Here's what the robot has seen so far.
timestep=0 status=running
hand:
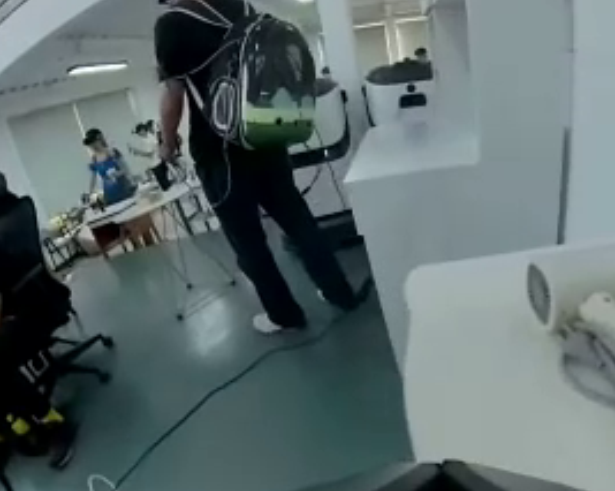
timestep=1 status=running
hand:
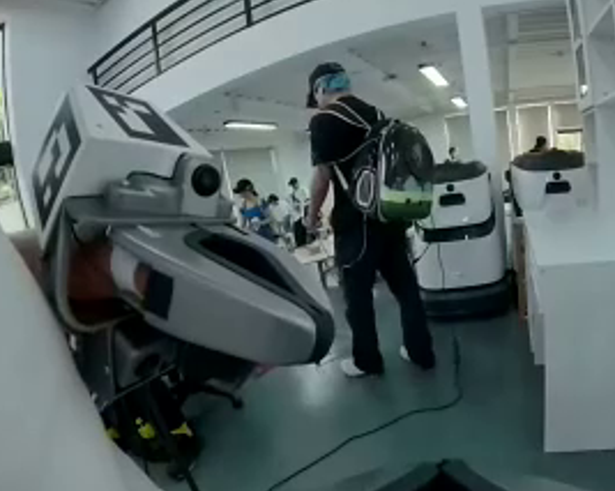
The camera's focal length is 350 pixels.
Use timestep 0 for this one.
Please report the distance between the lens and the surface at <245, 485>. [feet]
3.5 feet

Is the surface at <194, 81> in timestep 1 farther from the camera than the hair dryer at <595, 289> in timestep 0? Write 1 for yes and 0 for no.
1

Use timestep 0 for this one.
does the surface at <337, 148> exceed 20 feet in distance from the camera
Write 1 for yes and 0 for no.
0

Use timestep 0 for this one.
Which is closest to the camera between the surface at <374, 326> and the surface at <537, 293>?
the surface at <537, 293>

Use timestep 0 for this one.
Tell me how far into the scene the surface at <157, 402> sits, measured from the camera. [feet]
5.3 feet

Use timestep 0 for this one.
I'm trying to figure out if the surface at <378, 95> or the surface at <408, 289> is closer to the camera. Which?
the surface at <408, 289>

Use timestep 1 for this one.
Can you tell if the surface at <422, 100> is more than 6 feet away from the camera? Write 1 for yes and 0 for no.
1

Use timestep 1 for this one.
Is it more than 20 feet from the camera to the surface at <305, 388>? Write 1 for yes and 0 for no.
0

